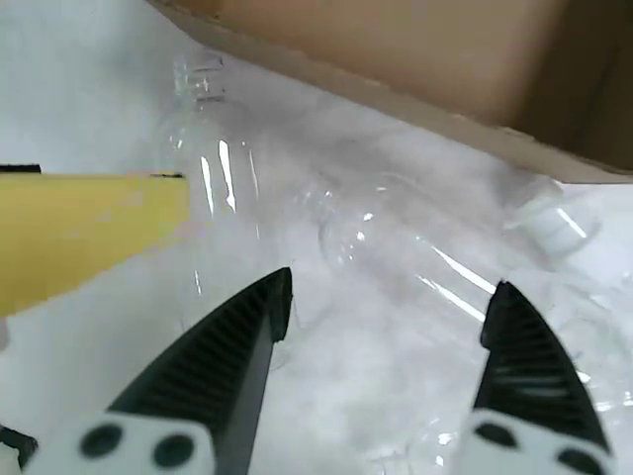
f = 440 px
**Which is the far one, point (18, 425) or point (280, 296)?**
point (18, 425)

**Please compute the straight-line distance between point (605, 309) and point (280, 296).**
0.146m

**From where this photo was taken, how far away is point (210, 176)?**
0.199m

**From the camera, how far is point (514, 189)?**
0.189m

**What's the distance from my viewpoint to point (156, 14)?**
0.200m

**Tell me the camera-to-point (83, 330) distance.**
0.207m

